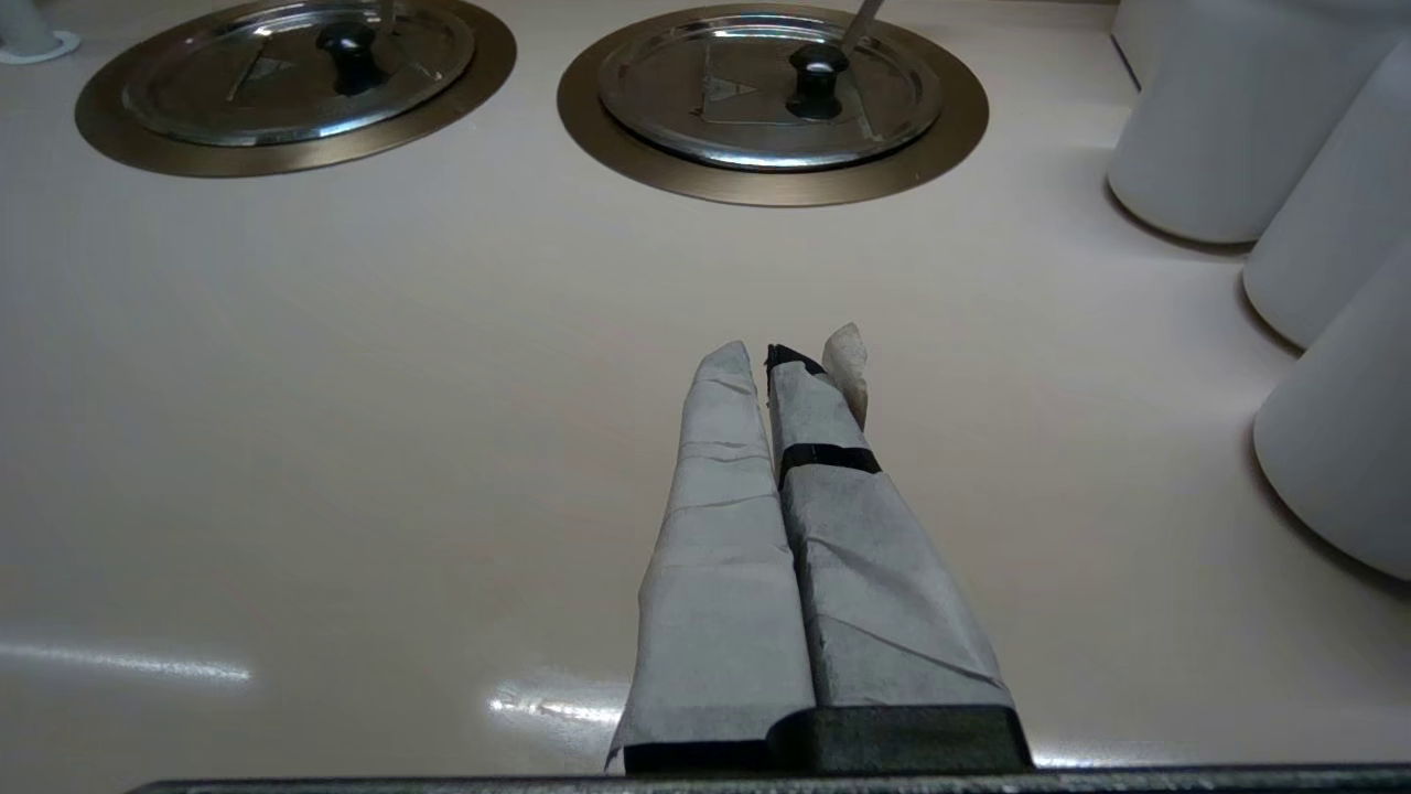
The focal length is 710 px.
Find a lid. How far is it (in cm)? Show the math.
Position in the image: (736, 86)
Edges: (598, 86), (939, 95)
Size in the image = sqrt((939 - 598)^2 + (95 - 86)^2) = 341 px
Real size ≈ 23.8 cm
Distance from the camera = focal length * real size / size in the image = 710 * 23.8 / 341 = 49.6 cm
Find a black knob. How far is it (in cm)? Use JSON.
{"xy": [820, 62], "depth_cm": 48.8}
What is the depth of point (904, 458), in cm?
29.8
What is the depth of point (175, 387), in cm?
31.5
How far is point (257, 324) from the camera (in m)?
0.340
